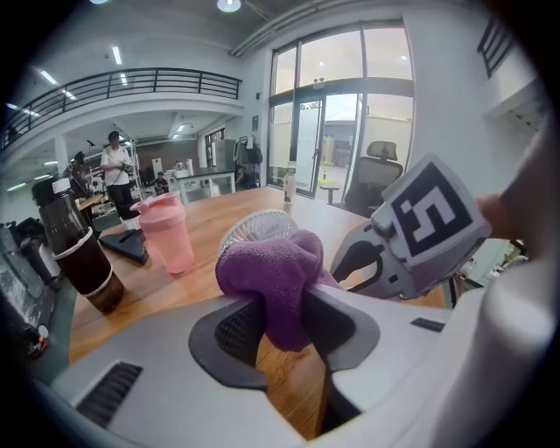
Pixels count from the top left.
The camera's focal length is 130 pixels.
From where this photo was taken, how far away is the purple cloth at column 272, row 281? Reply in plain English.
I'd estimate 8.2 cm.
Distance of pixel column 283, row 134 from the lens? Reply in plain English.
Roughly 323.9 cm.
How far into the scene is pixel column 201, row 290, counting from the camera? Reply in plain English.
Roughly 21.2 cm from the viewpoint.
